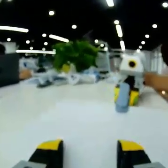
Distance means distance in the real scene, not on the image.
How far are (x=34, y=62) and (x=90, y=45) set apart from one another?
18.928 feet

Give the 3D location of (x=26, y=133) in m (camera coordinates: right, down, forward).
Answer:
(-0.097, 0.077, 0.129)

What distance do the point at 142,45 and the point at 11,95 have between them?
629.1 cm

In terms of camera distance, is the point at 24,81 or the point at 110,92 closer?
the point at 110,92

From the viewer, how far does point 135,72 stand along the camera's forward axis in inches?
11.39

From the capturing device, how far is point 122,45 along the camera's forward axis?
530.5cm

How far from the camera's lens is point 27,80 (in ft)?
2.319

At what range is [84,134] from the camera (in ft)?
0.430

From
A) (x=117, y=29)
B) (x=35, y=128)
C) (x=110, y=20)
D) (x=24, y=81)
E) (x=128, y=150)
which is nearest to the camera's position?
(x=128, y=150)

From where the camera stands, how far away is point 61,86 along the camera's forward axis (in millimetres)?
490

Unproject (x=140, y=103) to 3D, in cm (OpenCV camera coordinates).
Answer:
(16.2, 5.4, 25.2)

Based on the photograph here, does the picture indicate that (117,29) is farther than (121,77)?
Yes

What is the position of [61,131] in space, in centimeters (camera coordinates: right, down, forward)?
(-3.6, 7.2, 13.9)

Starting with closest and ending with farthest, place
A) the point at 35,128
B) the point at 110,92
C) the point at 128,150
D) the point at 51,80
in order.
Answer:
the point at 128,150, the point at 35,128, the point at 110,92, the point at 51,80

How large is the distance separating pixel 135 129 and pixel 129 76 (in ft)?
0.710

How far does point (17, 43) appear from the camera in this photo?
504.8 centimetres

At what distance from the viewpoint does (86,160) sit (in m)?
0.088

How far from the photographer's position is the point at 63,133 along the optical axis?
135mm

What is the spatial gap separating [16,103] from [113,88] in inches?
15.19

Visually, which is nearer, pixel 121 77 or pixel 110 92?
pixel 121 77

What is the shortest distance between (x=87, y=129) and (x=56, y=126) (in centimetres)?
5.3

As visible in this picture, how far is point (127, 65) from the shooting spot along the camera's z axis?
0.968 ft

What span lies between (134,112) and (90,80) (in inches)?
14.73
